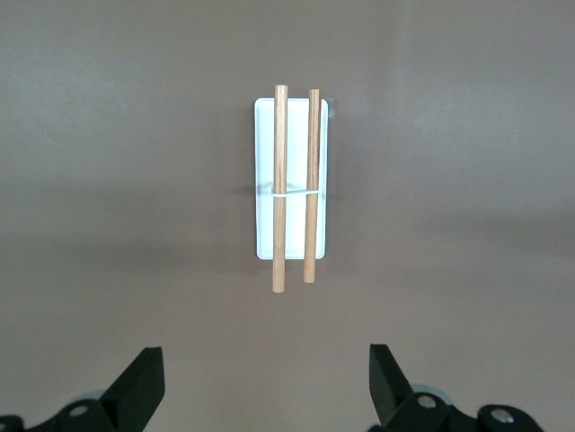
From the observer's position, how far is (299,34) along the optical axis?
0.485 metres

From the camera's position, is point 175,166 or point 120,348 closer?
point 175,166

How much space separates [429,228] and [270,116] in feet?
0.984

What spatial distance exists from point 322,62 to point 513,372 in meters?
0.616

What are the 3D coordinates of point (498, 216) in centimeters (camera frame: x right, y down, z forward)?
(33.3, -0.6, 55.3)

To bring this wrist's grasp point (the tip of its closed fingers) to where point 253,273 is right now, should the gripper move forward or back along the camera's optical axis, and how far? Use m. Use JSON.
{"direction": "forward", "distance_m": 0.386}

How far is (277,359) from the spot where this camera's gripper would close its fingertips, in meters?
0.452

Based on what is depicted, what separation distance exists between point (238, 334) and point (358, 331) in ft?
0.650

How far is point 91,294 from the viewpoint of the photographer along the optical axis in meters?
0.543

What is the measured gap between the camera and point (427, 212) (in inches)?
21.49

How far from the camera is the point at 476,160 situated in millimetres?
534

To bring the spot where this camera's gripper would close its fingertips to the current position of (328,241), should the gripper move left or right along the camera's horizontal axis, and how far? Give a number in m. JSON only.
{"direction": "right", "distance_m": 0.070}

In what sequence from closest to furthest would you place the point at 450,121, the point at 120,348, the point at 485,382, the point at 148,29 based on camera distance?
the point at 148,29 → the point at 450,121 → the point at 120,348 → the point at 485,382

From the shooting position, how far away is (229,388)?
1.929ft

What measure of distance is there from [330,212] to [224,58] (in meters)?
0.270

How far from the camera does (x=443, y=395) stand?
2.014ft

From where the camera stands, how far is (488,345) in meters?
0.598

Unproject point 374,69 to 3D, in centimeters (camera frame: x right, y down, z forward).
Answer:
(12.1, -21.6, 50.0)

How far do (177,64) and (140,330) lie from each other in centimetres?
41.2

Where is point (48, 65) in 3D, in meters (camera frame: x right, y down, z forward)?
(-0.332, -0.213, 0.475)

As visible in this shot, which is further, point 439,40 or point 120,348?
point 120,348

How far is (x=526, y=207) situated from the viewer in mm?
552

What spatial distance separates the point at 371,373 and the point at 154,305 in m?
0.483

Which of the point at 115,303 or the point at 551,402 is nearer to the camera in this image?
the point at 115,303

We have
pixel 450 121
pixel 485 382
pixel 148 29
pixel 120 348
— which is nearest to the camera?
pixel 148 29

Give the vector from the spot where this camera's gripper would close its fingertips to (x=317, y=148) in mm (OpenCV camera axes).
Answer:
(43, -147, 251)

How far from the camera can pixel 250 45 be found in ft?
1.591
